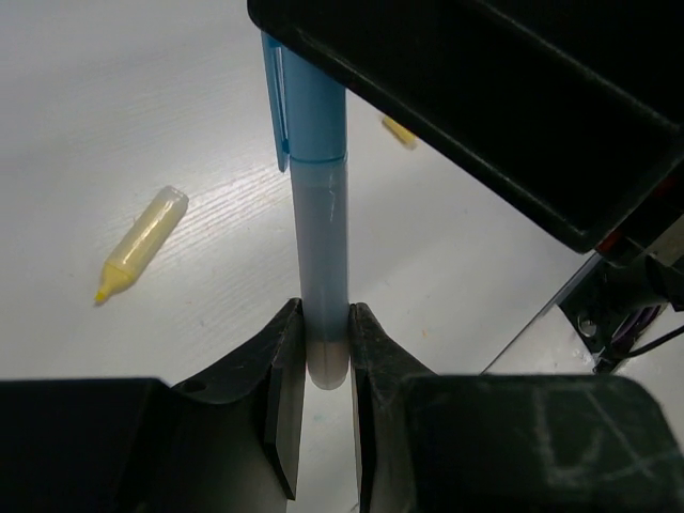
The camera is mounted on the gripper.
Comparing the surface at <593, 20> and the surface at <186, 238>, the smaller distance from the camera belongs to the surface at <593, 20>.
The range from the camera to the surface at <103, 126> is 0.334 m.
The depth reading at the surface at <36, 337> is 0.277 m.
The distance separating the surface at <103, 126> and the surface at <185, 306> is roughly 0.160 m.
